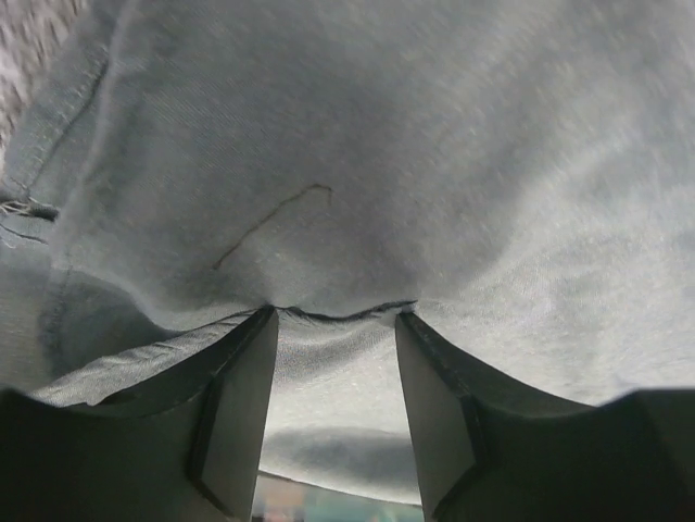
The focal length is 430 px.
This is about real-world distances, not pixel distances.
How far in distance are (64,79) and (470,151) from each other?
0.087 m

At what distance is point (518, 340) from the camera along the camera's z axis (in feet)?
0.477

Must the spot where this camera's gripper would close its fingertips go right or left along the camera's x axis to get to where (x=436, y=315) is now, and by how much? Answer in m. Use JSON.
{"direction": "right", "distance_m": 0.032}

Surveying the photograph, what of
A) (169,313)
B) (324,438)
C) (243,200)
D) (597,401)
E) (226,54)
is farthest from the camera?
(324,438)

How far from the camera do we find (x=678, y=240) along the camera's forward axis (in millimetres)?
106

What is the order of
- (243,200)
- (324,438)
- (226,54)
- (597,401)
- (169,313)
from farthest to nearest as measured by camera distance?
1. (324,438)
2. (597,401)
3. (169,313)
4. (243,200)
5. (226,54)

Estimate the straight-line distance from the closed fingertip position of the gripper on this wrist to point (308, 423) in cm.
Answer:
7.5

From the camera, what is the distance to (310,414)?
0.190m

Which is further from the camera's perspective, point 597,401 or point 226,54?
point 597,401

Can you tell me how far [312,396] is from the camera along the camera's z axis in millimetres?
177

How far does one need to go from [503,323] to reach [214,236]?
0.308ft

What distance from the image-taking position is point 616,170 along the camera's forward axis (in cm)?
9.4

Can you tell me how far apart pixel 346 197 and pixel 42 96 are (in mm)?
69

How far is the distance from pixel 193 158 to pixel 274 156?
1.9 cm

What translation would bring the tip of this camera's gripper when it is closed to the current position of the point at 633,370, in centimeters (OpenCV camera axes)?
(11.1, 2.1, 0.8)

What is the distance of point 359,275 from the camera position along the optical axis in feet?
0.409

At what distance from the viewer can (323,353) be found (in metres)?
0.153

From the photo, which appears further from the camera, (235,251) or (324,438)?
(324,438)

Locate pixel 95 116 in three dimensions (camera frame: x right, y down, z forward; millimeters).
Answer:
(-53, -32, 91)

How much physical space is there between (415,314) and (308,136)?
0.068m

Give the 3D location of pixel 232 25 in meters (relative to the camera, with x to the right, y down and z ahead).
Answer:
(-0.020, -0.045, 0.079)

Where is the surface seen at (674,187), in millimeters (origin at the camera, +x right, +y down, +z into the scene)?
(76, -17, 95)

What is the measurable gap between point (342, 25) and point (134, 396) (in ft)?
0.248

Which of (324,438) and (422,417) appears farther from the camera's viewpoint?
(324,438)

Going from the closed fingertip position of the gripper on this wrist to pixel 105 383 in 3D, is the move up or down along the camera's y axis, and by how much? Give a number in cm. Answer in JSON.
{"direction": "down", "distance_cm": 2.7}

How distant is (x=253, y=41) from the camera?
3.19 inches

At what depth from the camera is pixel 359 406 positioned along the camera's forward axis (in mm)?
183
